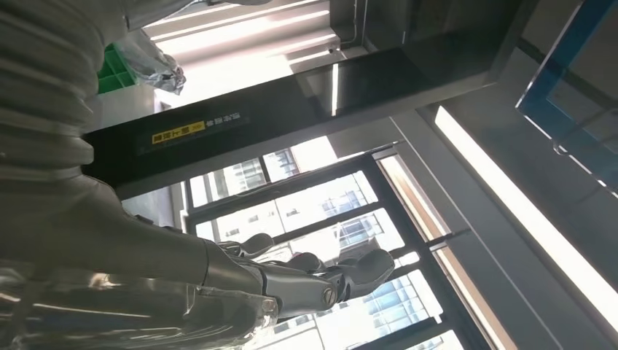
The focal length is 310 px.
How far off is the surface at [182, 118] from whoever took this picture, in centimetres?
Somewhere near 54.5 cm.
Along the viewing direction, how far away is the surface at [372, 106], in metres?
I'd estimate 0.532 m.
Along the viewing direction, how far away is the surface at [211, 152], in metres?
It's roughly 0.501 m from the lens.
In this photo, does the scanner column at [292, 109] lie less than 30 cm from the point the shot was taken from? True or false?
False
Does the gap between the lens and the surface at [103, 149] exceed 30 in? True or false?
False
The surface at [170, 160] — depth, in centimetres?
Depth: 49.6 cm.
